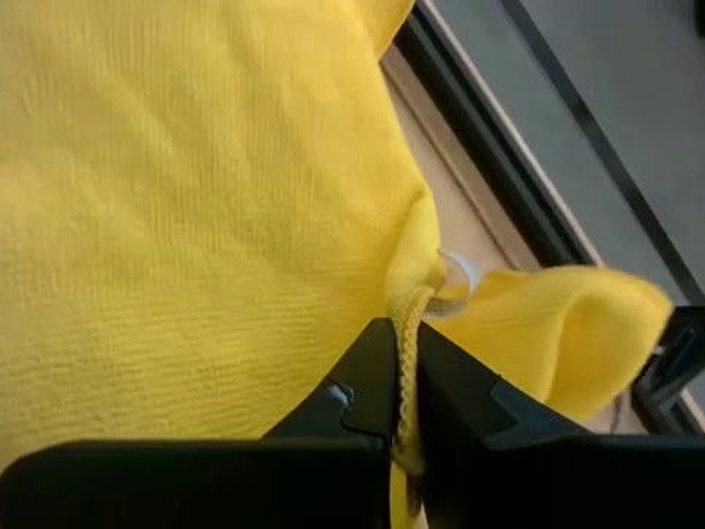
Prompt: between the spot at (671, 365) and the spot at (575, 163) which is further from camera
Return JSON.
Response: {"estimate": "spot at (575, 163)"}

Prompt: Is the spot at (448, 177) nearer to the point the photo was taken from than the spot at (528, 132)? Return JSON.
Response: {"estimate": true}

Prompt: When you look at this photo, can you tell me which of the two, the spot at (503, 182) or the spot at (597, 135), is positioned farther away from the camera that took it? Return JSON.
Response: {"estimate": "spot at (597, 135)"}

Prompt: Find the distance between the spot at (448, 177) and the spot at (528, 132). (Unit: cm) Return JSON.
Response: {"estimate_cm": 123.0}

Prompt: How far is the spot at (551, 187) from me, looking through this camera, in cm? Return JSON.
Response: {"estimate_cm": 27.9}

